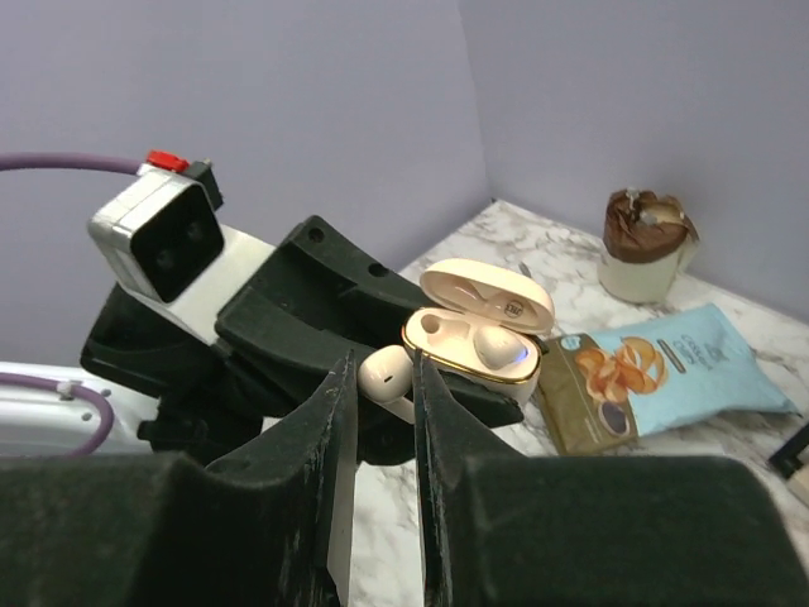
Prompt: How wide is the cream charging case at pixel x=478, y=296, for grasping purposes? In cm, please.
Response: About 4.5 cm, judging by the image.

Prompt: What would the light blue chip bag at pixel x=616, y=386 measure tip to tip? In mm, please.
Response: I make the light blue chip bag at pixel x=616, y=386 about 273 mm.

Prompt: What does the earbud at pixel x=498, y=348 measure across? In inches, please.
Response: 0.6 in or so.

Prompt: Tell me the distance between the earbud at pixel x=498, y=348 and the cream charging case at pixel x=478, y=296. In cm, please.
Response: About 2.2 cm.

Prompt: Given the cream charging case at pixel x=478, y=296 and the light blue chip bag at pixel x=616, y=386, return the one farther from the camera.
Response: That would be the light blue chip bag.

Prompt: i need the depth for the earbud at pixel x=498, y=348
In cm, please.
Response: The earbud at pixel x=498, y=348 sits about 17.6 cm away.

